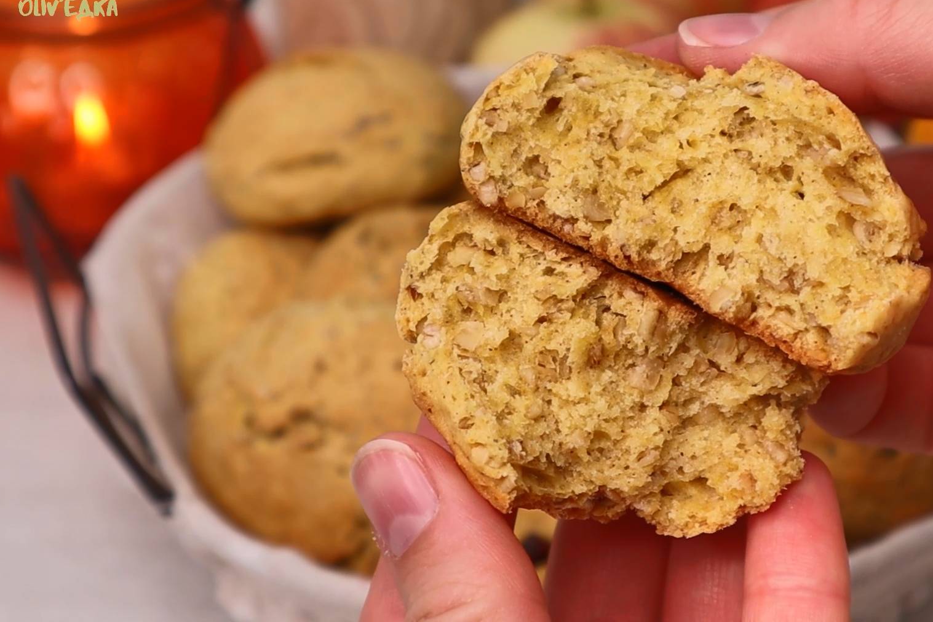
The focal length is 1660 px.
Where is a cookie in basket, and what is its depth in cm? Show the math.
Position in the image: (301, 425)
Edge pixels: (270, 541), (332, 302)
Size in pixels = sqrt((332 - 270)^2 + (541 - 302)^2) = 247 px
Physical size ≈ 5.8 cm
Depth = focal length * physical size / size in pixels = 1660 * 5.8 / 247 = 39.0 cm
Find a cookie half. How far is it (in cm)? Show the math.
Position in the image: (712, 193)
Edge pixels: (482, 97), (929, 285)
Size in pixels = sqrt((929 - 482)^2 + (285 - 97)^2) = 485 px
Physical size ≈ 8.7 cm
Depth = focal length * physical size / size in pixels = 1660 * 8.7 / 485 = 29.8 cm
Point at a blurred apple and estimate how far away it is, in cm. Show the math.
Position in the image: (571, 24)
Edge pixels: (476, 43), (667, 12)
Size in pixels = sqrt((667 - 476)^2 + (43 - 12)^2) = 193 px
Physical size ≈ 6.2 cm
Depth = focal length * physical size / size in pixels = 1660 * 6.2 / 193 = 53.3 cm
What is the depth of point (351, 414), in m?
0.388
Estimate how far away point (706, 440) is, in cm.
30.9
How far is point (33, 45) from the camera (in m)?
0.477
